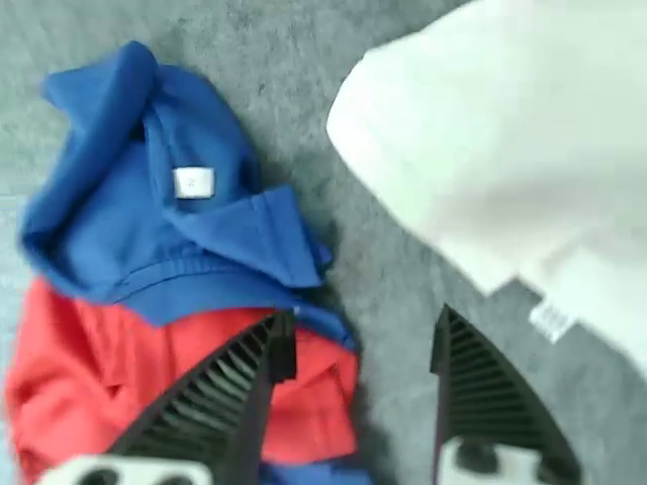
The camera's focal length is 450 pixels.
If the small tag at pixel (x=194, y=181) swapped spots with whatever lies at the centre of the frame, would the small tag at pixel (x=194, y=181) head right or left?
Right
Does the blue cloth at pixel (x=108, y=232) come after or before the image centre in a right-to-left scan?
After
